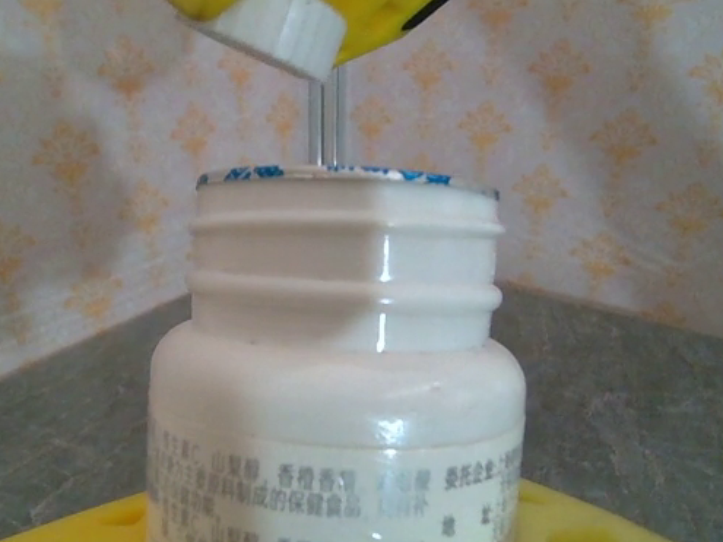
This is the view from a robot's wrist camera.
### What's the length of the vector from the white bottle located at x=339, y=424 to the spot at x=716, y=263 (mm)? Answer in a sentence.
The distance from the white bottle located at x=339, y=424 to the spot at x=716, y=263 is 627 mm.

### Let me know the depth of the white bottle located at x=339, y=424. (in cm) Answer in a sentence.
Relative to the camera, the white bottle located at x=339, y=424 sits at a depth of 5.1 cm.

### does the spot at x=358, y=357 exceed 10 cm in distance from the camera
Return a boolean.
False

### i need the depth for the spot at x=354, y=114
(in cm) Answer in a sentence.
The spot at x=354, y=114 appears at a camera distance of 72.4 cm.

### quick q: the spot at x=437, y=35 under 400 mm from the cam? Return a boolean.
False

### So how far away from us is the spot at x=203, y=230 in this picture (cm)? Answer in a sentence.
In camera coordinates, the spot at x=203, y=230 has a depth of 6.2 cm.

